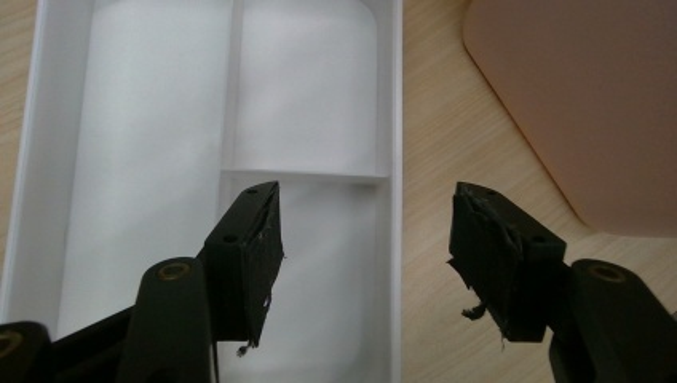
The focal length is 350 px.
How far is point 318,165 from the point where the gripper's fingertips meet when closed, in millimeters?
70

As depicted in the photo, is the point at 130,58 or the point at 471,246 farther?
the point at 130,58

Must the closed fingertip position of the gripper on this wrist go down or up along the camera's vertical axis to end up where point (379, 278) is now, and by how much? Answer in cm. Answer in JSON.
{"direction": "down", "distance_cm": 3.4}

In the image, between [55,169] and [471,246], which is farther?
[55,169]

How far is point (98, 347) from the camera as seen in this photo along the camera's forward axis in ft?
0.209

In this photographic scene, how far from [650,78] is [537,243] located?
86 mm

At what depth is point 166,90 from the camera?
17.3 cm

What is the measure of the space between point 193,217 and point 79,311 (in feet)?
0.218

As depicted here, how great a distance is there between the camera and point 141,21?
0.576 ft

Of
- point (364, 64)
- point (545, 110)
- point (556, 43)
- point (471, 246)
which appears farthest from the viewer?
point (364, 64)

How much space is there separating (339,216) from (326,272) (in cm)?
2.8

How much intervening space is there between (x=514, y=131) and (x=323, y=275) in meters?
0.130

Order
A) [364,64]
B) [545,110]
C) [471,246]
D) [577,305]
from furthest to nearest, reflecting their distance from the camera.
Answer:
[364,64]
[545,110]
[471,246]
[577,305]

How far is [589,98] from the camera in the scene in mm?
135

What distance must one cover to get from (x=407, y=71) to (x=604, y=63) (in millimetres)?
90

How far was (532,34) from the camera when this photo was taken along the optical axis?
143 mm

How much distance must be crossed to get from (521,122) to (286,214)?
0.132m

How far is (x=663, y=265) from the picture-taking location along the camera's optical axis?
0.192 meters

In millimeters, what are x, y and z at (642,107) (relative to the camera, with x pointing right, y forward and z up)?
(104, 118, 29)

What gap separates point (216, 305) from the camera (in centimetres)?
7.5

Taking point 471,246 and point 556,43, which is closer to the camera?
point 471,246

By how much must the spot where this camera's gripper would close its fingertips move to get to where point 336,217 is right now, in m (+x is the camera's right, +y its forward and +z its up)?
(-0.011, 0.062, -0.006)

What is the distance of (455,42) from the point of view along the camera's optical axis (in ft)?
0.633

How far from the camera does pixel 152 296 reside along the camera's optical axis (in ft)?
0.202

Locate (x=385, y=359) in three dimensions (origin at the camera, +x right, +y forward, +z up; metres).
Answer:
(0.021, 0.153, -0.074)

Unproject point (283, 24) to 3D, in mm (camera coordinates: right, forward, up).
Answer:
(-29, 183, 89)

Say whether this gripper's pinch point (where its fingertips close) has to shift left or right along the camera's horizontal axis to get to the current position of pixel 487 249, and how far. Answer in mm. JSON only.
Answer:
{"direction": "right", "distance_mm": 26}
